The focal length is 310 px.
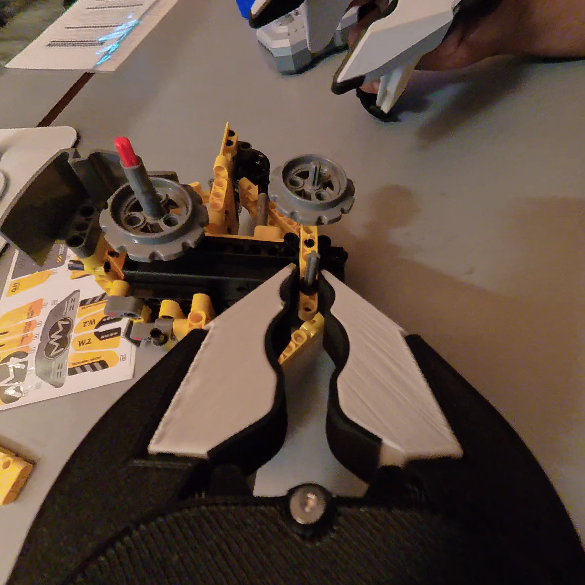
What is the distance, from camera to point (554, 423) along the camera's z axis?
0.485 feet

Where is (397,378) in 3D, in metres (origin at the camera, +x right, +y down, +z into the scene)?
(0.028, 0.022, 0.078)

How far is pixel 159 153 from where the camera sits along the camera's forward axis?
1.092ft

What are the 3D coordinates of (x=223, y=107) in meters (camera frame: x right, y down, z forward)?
(-0.068, -0.192, 0.345)

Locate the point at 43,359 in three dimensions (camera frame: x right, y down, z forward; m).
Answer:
(-0.182, 0.051, 0.244)

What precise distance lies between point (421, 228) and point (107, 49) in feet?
1.69

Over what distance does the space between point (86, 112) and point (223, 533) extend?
492mm

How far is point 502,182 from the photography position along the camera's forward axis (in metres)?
0.22

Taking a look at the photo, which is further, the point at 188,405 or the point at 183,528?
the point at 188,405

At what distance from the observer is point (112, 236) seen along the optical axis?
12.6 cm

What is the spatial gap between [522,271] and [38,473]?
330 millimetres

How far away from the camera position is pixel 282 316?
104 mm

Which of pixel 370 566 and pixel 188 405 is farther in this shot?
pixel 188 405

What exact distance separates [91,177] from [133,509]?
0.13 meters

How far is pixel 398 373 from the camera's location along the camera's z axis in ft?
0.26

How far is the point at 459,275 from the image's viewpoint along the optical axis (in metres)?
0.20

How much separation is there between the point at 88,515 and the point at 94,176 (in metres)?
0.13

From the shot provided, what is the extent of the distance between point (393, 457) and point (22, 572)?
64mm

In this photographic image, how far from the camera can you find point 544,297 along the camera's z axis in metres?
0.18

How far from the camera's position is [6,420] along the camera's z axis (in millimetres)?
227
